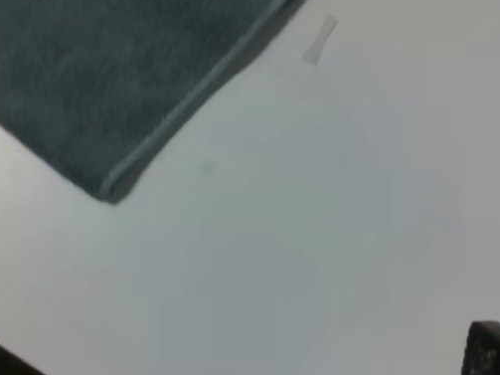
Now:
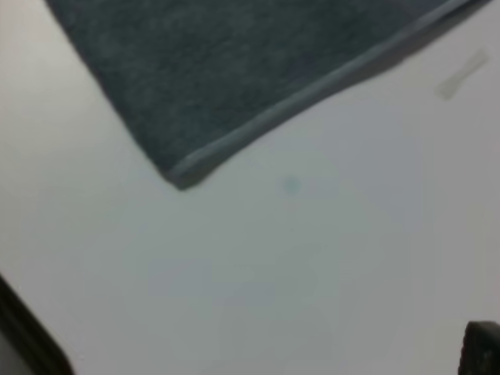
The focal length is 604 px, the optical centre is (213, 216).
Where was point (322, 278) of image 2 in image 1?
[261, 240]
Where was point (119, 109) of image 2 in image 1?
[40, 152]
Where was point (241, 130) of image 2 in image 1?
[151, 138]
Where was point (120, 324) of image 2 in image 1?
[97, 335]
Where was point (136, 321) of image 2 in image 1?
[110, 328]
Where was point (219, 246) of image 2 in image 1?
[163, 241]
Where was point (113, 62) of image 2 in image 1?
[23, 114]
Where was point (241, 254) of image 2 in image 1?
[184, 241]
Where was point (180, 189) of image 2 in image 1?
[113, 203]
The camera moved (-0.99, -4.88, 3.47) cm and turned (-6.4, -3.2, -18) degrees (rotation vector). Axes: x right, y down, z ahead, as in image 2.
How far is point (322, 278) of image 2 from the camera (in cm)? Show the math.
Same point in image 1: (261, 240)
Lens distortion: small
Corrected for the turn = (261, 240) rotated by (6.4, 3.2, 18) degrees = (295, 193)
Shift in y = 193 − 278 = -85 px
Pixels from centre = 193 − 216 = -23 px
Depth = (focal length × move down − pixels from centre × move ahead) / shift = (604 × (-4.88) − (-23) × 3.47) / (-85) = (-2947.52 − (-79.81)) / (-85) = -2867.71 / (-85) = 33.7 cm
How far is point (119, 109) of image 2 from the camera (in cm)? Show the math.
Same point in image 1: (40, 152)
Lens distortion: small
Corrected for the turn = (40, 152) rotated by (6.4, 3.2, 18) degrees = (111, 39)
Shift in y = 39 − 109 = -70 px
Pixels from centre = 39 − 216 = -177 px
Depth = (focal length × move down − pixels from centre × move ahead) / shift = (604 × (-4.88) − (-177) × 3.47) / (-70) = (-2947.52 − (-614.19)) / (-70) = -2333.33 / (-70) = 33.3 cm
